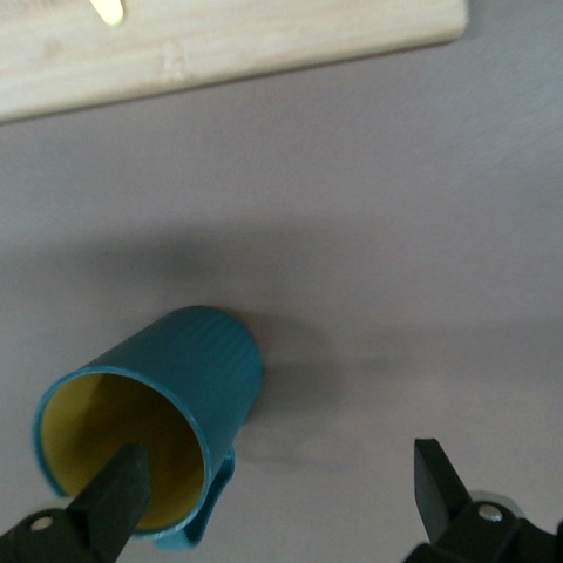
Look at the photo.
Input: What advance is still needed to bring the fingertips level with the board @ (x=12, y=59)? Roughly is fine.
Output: I'd say 3 inches.
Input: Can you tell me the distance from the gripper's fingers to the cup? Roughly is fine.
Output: I estimate 2 inches.
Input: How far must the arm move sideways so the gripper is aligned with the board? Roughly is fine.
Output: Just about 6 inches left.
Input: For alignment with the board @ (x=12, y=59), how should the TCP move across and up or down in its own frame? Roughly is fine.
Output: It's 6 inches left and 7 inches up in the gripper's frame.
